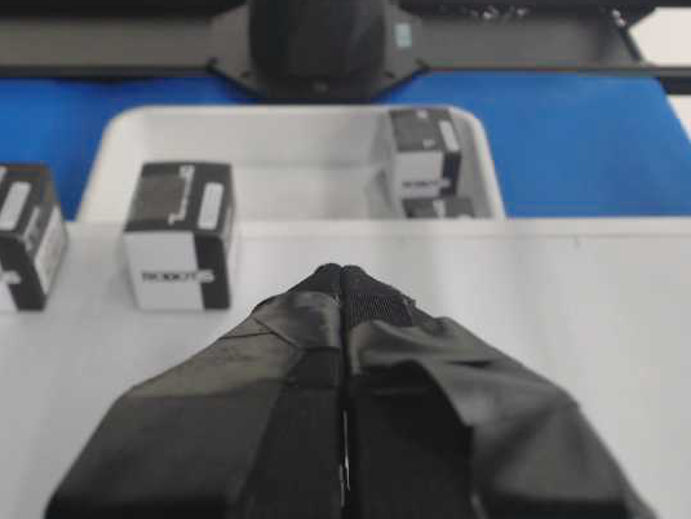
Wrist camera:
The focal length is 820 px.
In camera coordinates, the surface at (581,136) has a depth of 73.0 cm.
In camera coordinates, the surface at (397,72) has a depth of 78.1 cm.
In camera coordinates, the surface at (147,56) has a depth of 82.9 cm.
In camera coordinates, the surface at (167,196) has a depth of 43.3 cm.
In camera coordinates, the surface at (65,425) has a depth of 40.0 cm.
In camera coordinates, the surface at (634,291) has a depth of 47.2 cm.
